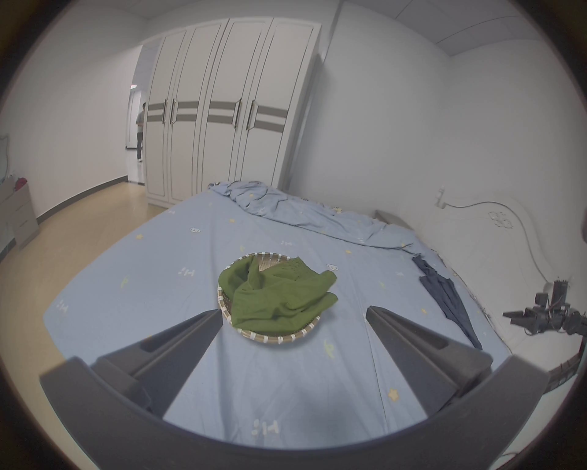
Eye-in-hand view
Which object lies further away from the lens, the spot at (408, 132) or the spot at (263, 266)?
spot at (408, 132)
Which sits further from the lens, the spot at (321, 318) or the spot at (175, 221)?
spot at (175, 221)
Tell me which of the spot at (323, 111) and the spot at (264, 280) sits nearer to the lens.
spot at (264, 280)
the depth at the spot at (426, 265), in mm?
873
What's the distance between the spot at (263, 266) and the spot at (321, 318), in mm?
237
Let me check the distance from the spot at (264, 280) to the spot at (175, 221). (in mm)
575
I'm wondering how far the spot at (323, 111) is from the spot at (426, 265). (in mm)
1705
